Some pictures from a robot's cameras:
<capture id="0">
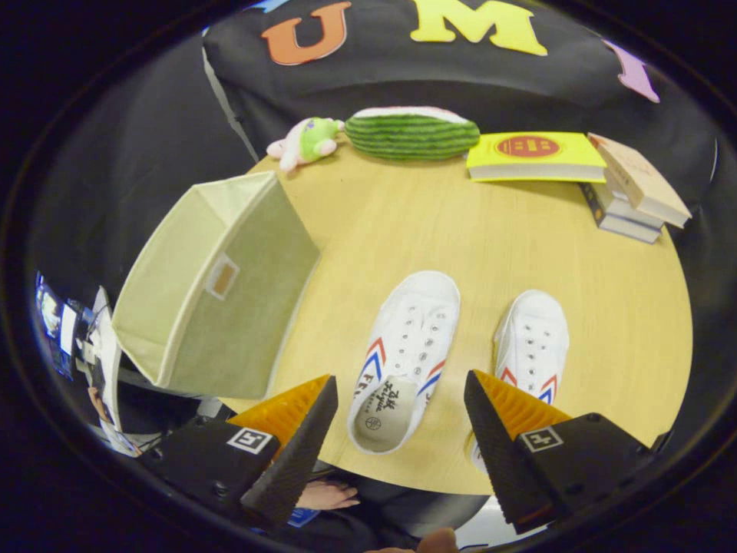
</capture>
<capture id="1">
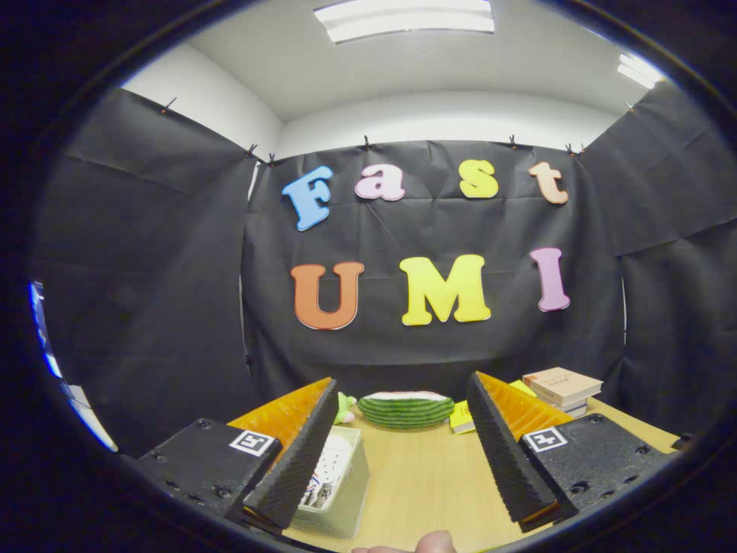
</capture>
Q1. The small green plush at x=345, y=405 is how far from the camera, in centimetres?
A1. roughly 68.7 cm

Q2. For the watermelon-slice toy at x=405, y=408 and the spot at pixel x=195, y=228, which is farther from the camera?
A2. the spot at pixel x=195, y=228

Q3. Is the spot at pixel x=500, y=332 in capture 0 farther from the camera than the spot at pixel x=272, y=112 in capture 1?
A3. no

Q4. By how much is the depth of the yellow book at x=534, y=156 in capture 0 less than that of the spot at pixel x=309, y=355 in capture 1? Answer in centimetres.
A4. 65.6 cm

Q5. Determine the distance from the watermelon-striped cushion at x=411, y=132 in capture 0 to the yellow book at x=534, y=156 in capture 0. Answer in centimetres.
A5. roughly 24.0 cm

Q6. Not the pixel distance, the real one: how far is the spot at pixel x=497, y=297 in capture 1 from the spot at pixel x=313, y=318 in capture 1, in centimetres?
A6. roughly 75.9 cm

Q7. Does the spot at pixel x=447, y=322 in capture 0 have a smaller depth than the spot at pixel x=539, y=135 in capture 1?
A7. yes

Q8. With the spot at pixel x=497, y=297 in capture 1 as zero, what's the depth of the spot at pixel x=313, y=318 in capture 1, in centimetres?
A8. roughly 14.5 cm

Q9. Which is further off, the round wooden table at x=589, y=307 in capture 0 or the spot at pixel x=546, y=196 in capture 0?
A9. the spot at pixel x=546, y=196 in capture 0

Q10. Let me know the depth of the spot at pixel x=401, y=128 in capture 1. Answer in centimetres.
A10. roughly 115.8 cm

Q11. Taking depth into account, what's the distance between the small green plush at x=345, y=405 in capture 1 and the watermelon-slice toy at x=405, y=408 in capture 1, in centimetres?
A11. roughly 20.8 cm

